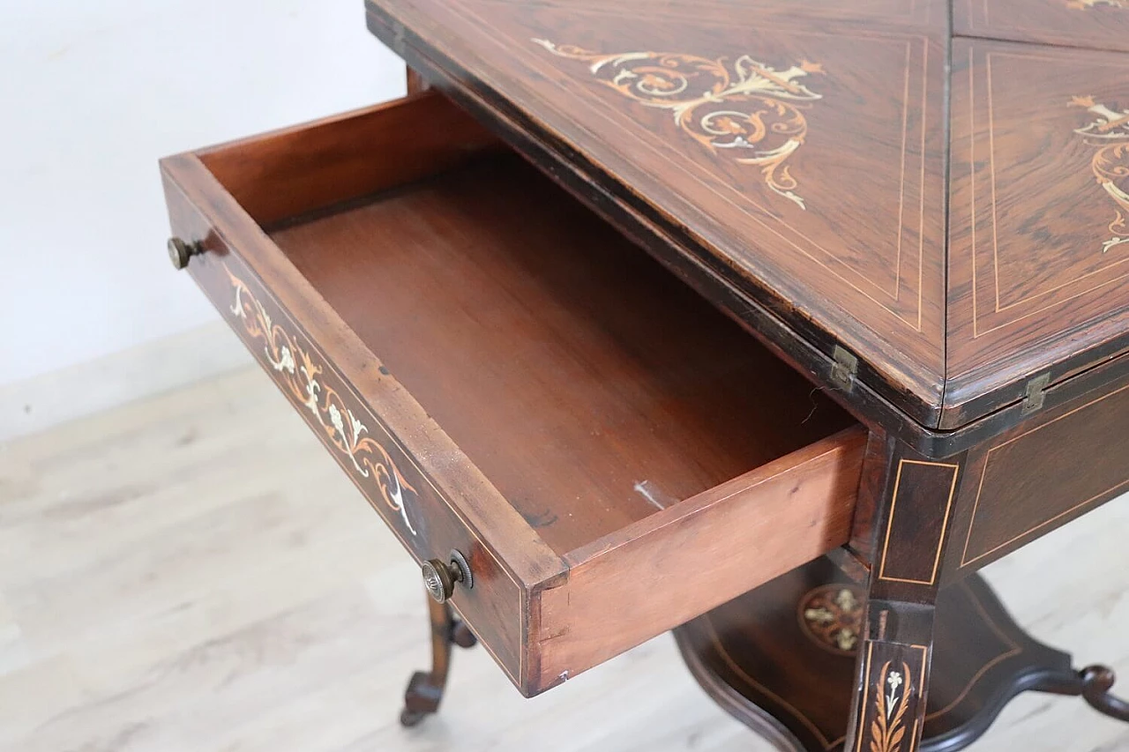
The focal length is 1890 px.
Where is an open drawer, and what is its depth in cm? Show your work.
Pixel: (512, 382)
Opposite edges: (206, 150), (777, 574)
Size in the image = √((777 - 206)² + (574 - 150)²) = 711 px
True size ≈ 42.0 cm
Depth = focal length × true size / size in the image = 1890 × 42.0 / 711 = 111.6 cm
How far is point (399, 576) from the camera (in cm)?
158.6
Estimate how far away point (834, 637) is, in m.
1.34
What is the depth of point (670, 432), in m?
1.10
